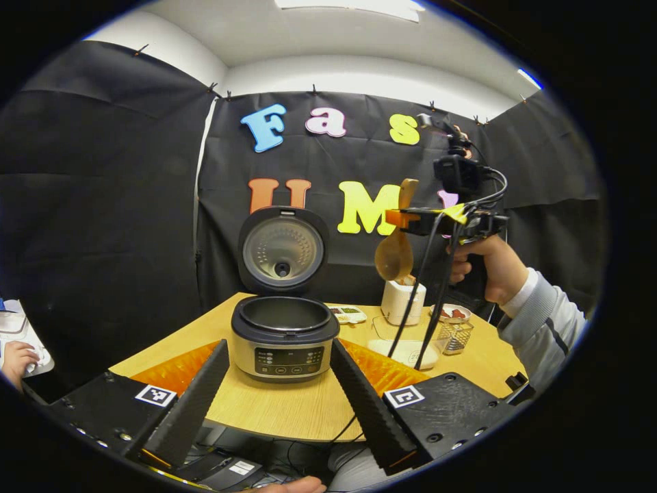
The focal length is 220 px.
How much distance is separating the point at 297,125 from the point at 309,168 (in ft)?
0.996

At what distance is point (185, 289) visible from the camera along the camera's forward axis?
0.882m

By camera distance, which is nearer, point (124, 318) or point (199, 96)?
point (124, 318)

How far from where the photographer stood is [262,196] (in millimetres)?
983

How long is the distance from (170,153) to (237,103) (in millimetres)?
579

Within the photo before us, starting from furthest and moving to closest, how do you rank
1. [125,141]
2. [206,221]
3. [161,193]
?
[206,221], [161,193], [125,141]

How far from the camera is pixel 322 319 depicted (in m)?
0.439

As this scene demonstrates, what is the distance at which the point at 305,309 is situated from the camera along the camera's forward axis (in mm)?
498

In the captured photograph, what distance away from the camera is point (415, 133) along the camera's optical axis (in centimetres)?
100.2

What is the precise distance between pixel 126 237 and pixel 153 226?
144mm

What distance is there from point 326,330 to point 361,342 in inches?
10.24

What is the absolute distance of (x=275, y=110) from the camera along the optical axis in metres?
0.969

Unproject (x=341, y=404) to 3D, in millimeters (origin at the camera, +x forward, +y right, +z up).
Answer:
(296, 41, -319)

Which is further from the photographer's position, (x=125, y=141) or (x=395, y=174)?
(x=395, y=174)

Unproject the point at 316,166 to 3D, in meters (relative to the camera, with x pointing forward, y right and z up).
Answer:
(0.999, -0.046, 0.439)

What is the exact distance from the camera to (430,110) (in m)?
0.996

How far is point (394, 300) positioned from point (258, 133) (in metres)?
1.096

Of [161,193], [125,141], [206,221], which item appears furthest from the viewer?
[206,221]

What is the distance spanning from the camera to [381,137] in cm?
100.0

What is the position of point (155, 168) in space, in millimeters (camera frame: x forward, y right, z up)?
(650, -711, 392)

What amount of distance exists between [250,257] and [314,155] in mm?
751

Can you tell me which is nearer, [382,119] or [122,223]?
[122,223]

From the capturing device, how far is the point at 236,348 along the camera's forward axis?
334 millimetres
